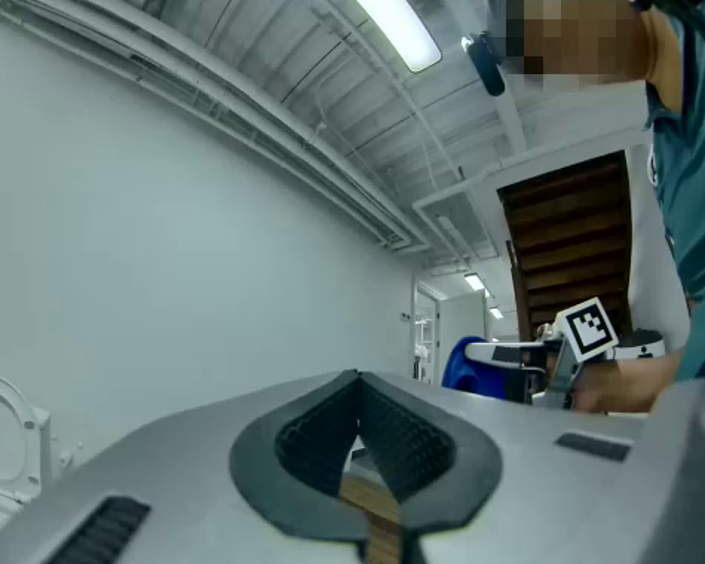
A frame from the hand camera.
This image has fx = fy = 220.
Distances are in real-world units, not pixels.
Checking: how far is pixel column 267, row 229 from pixel column 169, row 107? No need to be exact.

Approx. 1.1 m

State how much farther from the camera pixel column 337, row 132 is than pixel column 169, row 107. No need to be exact.

Approx. 0.6 m

Is pixel column 258, row 184 located more distant from the camera compared to pixel column 168, row 144? Return a boolean.

True

